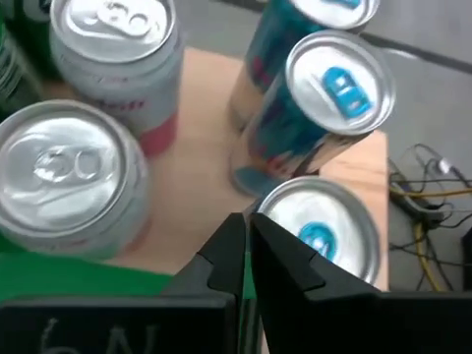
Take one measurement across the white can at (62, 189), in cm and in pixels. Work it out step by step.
Physical span ≈ 6.0 cm
Opposite edges: (56, 253), (72, 102)
Span in pixels = sqrt((72 - 56)^2 + (253 - 102)^2) = 152 px
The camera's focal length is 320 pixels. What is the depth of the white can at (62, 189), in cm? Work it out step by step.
Distance from the camera = focal length * physical span / span in pixels = 320 * 6.0 / 152 = 12.6 cm
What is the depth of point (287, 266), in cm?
6.9
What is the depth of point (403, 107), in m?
1.57
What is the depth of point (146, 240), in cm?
23.5
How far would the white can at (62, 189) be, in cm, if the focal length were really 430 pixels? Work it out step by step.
Distance from the camera = focal length * physical span / span in pixels = 430 * 6.0 / 152 = 17.0 cm
